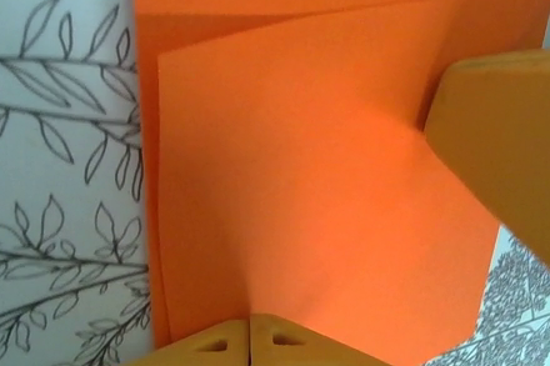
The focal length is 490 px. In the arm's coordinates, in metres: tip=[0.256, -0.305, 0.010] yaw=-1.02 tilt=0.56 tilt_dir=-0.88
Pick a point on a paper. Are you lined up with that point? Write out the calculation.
Paper: at (308, 184)
Spot straight below the gripper: (245, 337)
Offset right in the picture ≈ 0.013 m
Offset up in the picture ≈ 0.029 m
Picture right, in the arm's axes = (cos(yaw), sin(yaw)) = (cos(-1.02), sin(-1.02)) = (0.523, -0.852)
Picture up, in the arm's axes = (-sin(yaw), cos(yaw)) = (0.852, 0.523)
Move = offset right * picture right + offset up * picture up = 0.013 * (0.523, -0.852) + 0.029 * (0.852, 0.523) = (0.032, 0.004) m
Goal = tip + move = (0.256, -0.305) + (0.032, 0.004) = (0.288, -0.301) m
Length of the move = sqrt(0.032^2 + 0.004^2) = 0.032 m
Lined up (within 0.02 m)? 0.032 >= 0.02, so no
